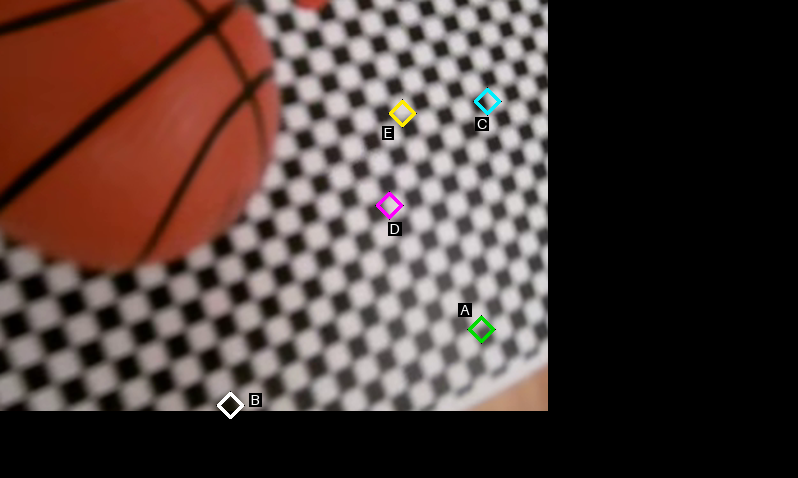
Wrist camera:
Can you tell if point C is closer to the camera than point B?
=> Nope.
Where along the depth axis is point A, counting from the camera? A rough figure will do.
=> 134mm.
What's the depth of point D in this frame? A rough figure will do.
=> 132mm.
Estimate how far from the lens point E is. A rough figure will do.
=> 137mm.
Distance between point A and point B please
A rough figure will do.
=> 76mm.
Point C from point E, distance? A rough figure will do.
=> 29mm.
